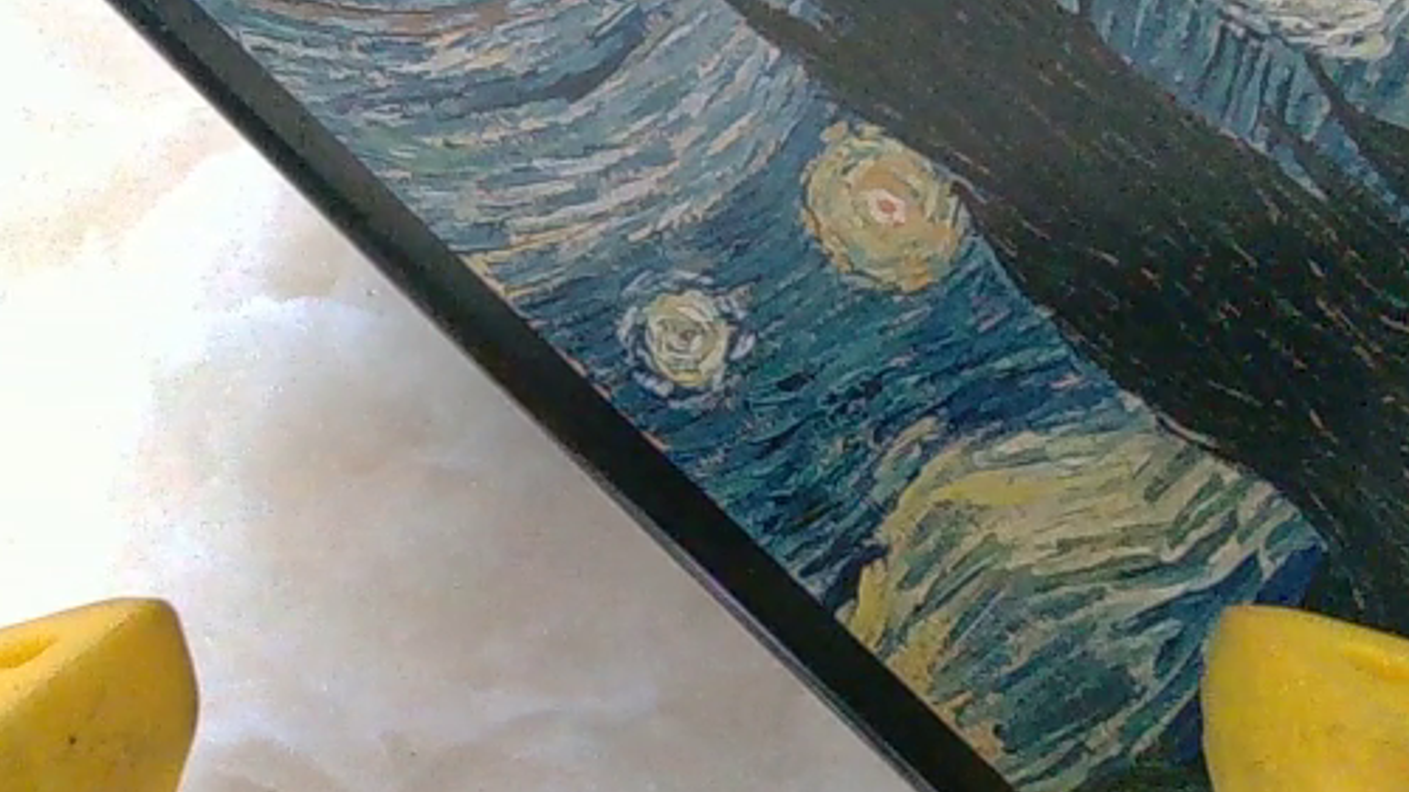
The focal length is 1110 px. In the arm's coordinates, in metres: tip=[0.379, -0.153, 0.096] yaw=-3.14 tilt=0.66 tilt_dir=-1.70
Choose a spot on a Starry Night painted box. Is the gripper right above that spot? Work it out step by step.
Starry Night painted box: pixel (962, 54)
Where the gripper would land: (634, 580)
Error right in the picture: about 0.025 m
Error up in the picture: about 0.054 m
Picture right, in the arm's axes = (cos(yaw), sin(yaw)) = (cos(-3.14), sin(-3.14)) = (-1.000, -0.002)
Picture up, in the arm's axes = (-sin(yaw), cos(yaw)) = (0.002, -1.000)
Move = error right * picture right + error up * picture up = 0.025 * (-1.000, -0.002) + 0.054 * (0.002, -1.000) = (-0.025, -0.054) m
Goal = tip + move = (0.379, -0.153) + (-0.025, -0.054) = (0.354, -0.207) m
Length of the move = sqrt((-0.025)^2 + (-0.054)^2) = 0.060 m
Lined up (within 0.02 m)? 0.060 >= 0.02, so no
